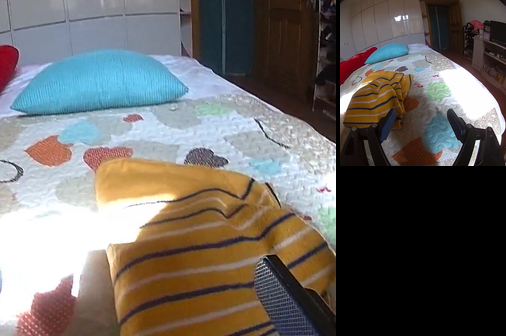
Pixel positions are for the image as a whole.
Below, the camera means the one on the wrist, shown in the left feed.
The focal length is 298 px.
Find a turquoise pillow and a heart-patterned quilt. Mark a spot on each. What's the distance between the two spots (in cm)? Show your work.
Turquoise pillow: pixel (97, 82), depth ≈ 70.0 cm
Heart-patterned quilt: pixel (15, 192), depth ≈ 45.8 cm
Difference in the image plane ≈ 27.1 cm
Depth difference = 70.0 - 45.8 = 24.2 cm
Distance = sqrt(difference in the image plane^2 + depth difference^2) = sqrt(27.1^2 + 24.2^2) = 36.3 cm
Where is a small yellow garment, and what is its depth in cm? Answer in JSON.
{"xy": [195, 256], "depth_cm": 24.0}
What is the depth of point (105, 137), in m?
0.607
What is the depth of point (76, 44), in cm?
207.7
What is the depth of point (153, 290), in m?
0.214
